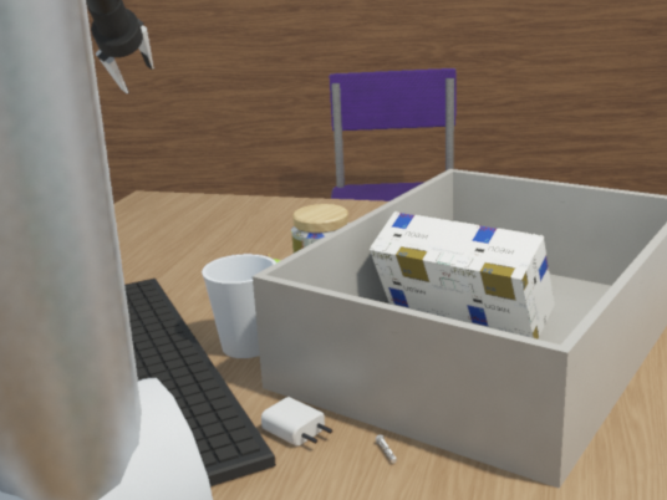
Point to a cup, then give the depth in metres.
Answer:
(235,301), 0.821 metres

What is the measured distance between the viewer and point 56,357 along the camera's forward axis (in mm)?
278

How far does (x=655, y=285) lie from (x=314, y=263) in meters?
0.335

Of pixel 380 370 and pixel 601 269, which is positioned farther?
pixel 601 269

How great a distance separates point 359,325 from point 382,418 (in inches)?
3.53

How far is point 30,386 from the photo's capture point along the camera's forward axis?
10.97 inches

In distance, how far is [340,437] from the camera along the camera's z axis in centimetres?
71.1

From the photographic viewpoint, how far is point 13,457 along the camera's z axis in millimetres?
291

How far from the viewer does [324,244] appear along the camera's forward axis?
0.827 m

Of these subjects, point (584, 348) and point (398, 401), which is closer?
point (584, 348)

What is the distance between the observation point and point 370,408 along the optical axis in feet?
2.365

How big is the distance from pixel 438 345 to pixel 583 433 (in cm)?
14.0

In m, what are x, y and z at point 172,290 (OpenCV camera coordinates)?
(-0.206, 0.052, 1.033)

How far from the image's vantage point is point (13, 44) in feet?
0.774

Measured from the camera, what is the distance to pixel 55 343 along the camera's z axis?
276mm

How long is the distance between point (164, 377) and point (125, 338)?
50.2 cm

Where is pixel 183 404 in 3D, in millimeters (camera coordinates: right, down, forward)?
(-138, 143, 742)

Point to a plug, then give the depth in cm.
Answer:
(294, 422), 70.1 cm

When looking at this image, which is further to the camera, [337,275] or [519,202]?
[519,202]

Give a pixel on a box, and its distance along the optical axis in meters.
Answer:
(466, 273), 0.810 meters
